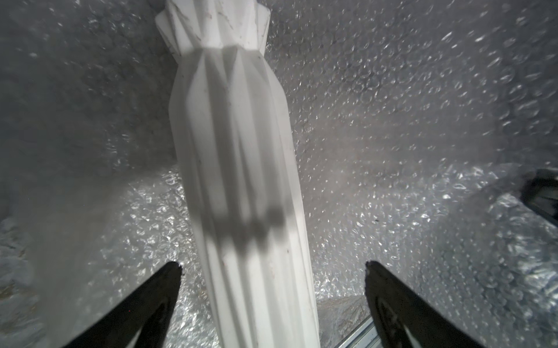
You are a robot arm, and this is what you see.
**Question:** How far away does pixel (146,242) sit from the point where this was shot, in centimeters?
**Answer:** The camera is 15.8 cm from pixel (146,242).

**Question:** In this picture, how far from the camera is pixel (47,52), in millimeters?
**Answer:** The depth is 125 mm.

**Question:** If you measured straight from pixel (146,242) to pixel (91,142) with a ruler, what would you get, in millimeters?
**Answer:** Somewhere around 81 mm.

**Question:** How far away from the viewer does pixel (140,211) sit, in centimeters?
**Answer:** I'd say 15.5 cm.

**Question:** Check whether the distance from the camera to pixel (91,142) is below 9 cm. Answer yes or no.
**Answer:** no

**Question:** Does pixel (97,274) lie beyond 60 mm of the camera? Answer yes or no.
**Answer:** yes

